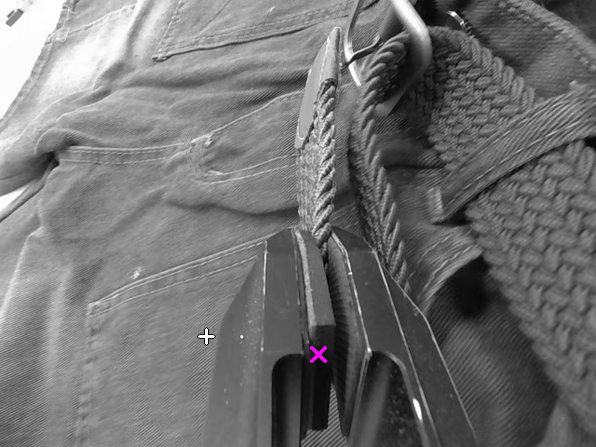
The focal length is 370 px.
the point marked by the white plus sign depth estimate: 6.7 in
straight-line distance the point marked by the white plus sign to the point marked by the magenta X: 4.8 in
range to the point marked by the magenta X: 2.5 in
